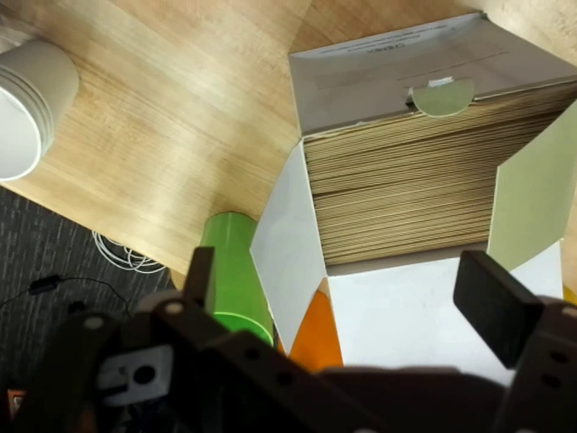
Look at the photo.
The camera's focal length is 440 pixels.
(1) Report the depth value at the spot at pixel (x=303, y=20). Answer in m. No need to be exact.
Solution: 0.36 m
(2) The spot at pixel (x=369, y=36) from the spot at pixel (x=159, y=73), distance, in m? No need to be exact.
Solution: 0.18 m
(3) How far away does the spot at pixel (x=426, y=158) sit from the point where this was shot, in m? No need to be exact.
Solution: 0.27 m
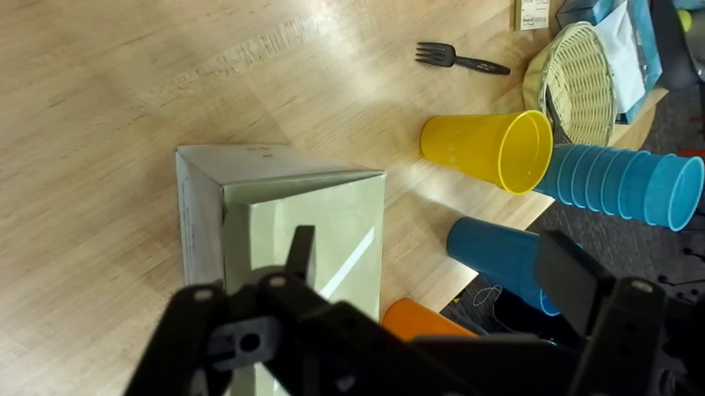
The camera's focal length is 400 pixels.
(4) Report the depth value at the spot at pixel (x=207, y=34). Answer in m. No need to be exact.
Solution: 0.34 m
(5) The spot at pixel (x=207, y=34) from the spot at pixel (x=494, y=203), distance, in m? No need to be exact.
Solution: 0.45 m
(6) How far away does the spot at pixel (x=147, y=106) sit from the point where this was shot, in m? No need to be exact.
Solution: 0.33 m
